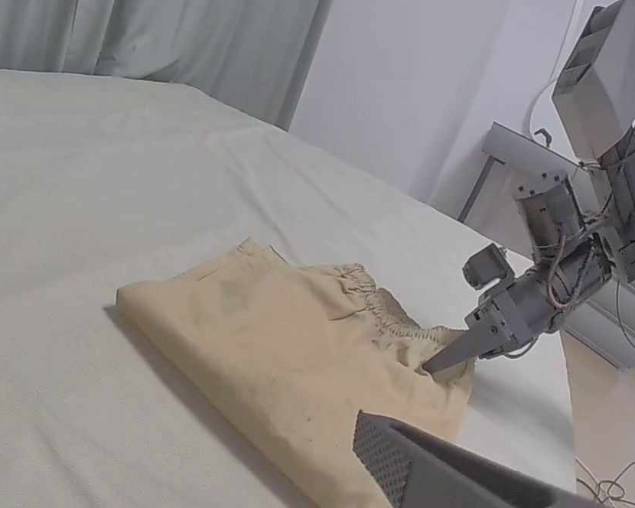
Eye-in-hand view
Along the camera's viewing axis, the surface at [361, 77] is 2128 millimeters out.
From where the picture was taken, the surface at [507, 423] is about 424 millimeters away.
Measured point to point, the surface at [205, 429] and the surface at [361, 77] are 2185 millimeters apart.
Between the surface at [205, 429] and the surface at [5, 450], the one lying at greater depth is the surface at [205, 429].
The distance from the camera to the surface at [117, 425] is 213 millimeters.
